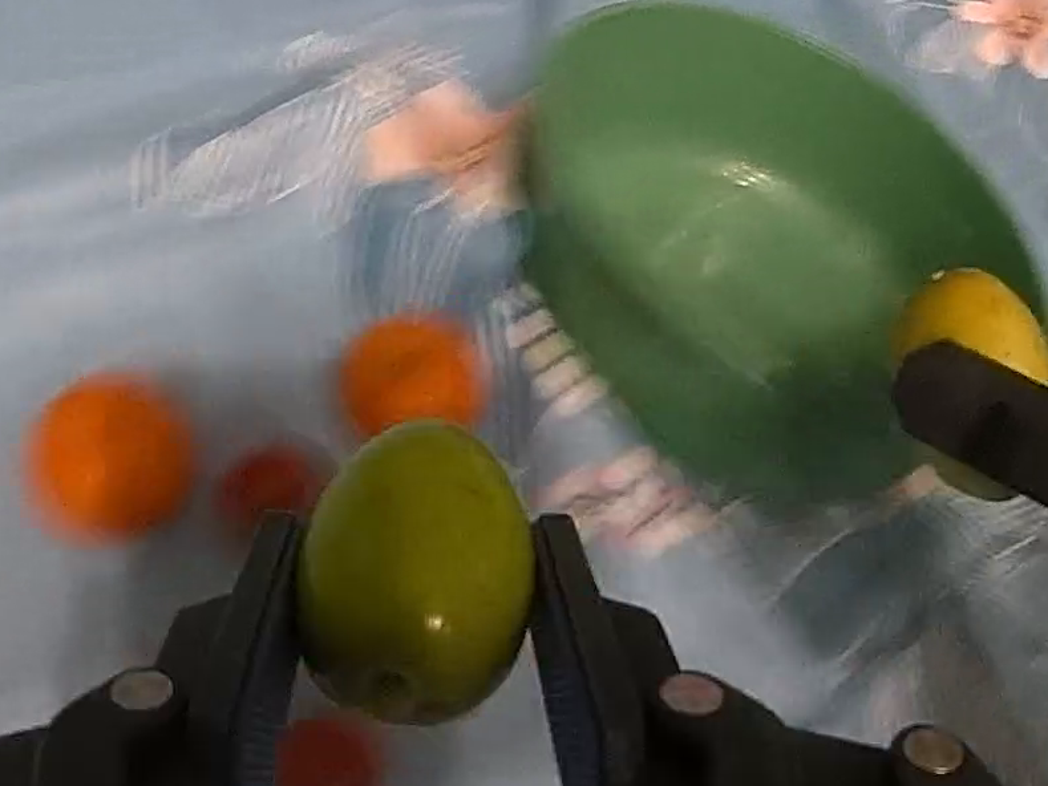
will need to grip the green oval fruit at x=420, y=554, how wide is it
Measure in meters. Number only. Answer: 0.030
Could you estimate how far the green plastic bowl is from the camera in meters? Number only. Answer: 0.335
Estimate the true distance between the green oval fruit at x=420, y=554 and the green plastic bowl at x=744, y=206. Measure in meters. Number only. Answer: 0.289
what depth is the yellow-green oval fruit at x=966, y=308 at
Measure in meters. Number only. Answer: 0.127
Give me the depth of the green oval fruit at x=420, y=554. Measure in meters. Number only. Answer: 0.097
